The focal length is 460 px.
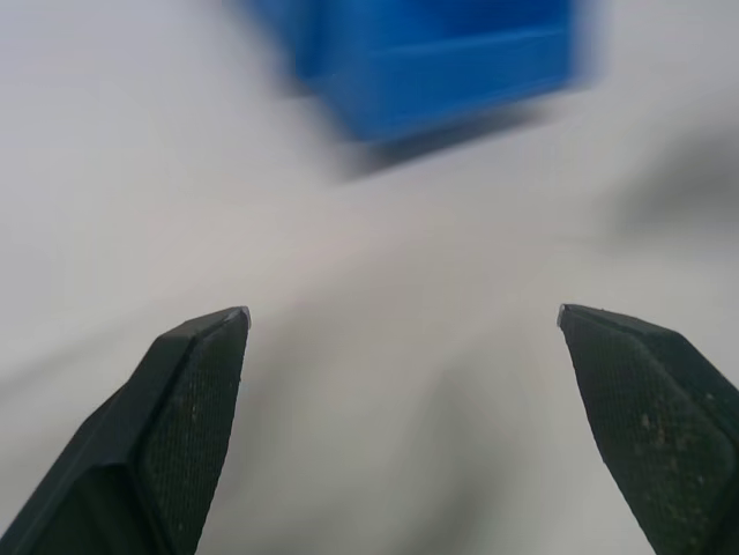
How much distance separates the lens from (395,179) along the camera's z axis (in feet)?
0.61

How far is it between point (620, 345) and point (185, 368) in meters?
0.07

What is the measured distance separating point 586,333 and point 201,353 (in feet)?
0.24

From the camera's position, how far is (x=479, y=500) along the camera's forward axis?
0.12 meters

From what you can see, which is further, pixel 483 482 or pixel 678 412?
pixel 483 482

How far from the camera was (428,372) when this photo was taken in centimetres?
14.2

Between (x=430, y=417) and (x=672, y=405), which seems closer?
(x=672, y=405)

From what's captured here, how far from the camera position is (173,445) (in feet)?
0.21

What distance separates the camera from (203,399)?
75mm

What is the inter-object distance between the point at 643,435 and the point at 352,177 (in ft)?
0.45

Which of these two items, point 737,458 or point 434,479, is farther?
point 434,479

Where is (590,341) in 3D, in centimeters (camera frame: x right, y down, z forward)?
(4.4, 1.2, 8.9)

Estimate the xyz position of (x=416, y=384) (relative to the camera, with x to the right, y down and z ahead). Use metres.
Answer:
(0.014, 0.032, 0.139)

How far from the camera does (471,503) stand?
124 mm

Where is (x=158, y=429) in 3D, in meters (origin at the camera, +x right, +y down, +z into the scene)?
(-0.028, 0.020, 0.061)

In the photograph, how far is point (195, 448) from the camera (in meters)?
0.07

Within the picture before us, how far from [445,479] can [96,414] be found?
0.10 m

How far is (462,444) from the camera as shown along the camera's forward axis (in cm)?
13.2

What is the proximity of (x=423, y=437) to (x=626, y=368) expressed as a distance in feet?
0.23

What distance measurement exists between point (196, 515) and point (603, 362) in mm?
75

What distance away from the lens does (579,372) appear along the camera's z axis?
94mm
